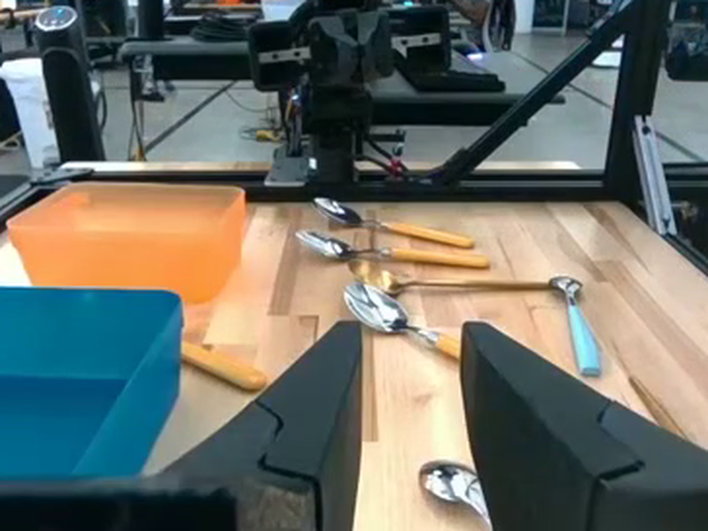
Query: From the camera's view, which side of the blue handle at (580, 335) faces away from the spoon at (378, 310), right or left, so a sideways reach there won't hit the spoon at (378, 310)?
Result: Right
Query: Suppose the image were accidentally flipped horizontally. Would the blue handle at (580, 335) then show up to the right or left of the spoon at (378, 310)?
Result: Left
